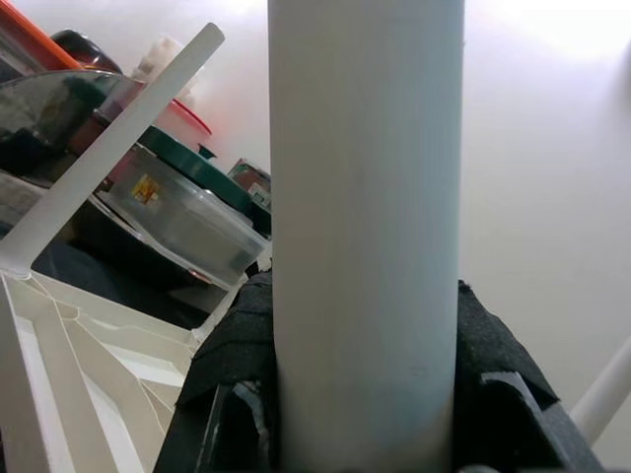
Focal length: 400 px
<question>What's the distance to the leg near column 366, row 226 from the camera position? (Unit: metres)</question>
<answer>0.055 m</answer>
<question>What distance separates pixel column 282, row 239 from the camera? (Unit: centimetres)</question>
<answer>6.1 cm</answer>
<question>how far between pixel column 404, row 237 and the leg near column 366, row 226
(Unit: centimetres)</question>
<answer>0.6 cm</answer>
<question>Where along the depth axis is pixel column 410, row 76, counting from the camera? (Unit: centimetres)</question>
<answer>5.5 cm</answer>
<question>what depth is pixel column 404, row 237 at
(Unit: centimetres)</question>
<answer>5.5 cm</answer>
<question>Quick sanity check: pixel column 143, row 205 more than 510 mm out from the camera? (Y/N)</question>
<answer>Y</answer>
